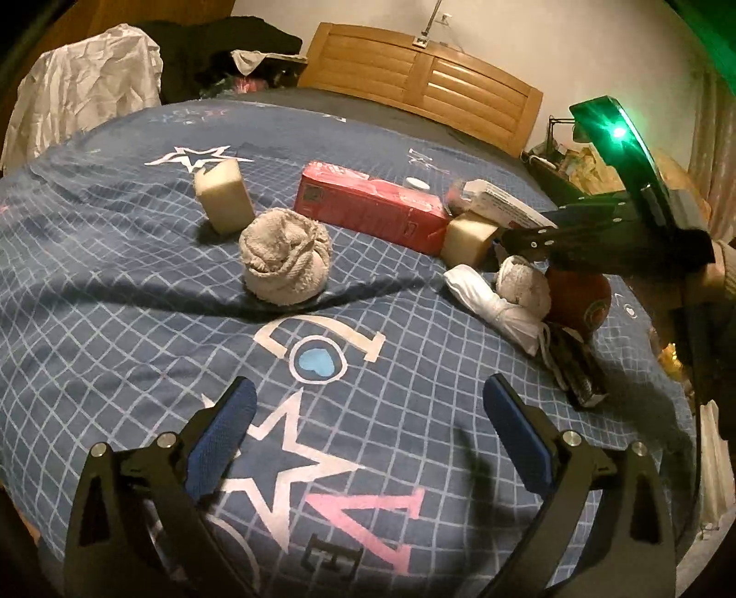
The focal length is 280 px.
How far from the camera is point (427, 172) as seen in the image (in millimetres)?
478

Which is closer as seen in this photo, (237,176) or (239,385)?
(239,385)

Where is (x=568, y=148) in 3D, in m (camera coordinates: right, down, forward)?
(1.281, -1.013, 1.277)

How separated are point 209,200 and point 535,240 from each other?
24.9 centimetres

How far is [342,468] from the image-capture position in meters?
0.094

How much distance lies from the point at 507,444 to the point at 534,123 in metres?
1.985

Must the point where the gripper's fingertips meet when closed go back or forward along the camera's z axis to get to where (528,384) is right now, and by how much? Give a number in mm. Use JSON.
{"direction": "forward", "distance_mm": 29}

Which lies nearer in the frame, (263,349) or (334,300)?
(263,349)

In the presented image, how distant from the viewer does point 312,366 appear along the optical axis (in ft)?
0.419

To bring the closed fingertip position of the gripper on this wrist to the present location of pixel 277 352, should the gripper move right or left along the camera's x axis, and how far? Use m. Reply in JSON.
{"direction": "left", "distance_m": 0.043}

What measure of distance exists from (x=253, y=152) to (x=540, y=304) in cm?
38.6

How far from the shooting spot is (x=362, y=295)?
0.174 meters

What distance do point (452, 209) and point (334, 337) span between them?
157mm

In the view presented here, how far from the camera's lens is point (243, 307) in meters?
0.136

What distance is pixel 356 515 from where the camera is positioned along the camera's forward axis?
8.0cm

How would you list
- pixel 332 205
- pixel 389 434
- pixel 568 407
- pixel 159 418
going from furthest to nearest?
pixel 332 205 > pixel 568 407 > pixel 389 434 > pixel 159 418

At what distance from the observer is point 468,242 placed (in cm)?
20.9

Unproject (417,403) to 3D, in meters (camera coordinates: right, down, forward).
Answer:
(0.023, 0.047, 0.130)

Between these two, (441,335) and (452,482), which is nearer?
(452,482)

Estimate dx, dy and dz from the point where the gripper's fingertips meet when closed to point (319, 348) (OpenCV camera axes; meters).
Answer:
(-0.025, -0.013, 0.006)

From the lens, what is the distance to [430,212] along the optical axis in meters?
0.216

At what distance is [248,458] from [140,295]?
3.98 inches

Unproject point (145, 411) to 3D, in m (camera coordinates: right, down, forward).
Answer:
(-0.089, 0.042, 0.079)

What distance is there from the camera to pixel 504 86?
120.4 centimetres

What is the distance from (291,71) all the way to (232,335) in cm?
190.8

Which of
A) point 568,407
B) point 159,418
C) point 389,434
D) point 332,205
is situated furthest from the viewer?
point 332,205

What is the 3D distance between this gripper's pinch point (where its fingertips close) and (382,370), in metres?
0.011
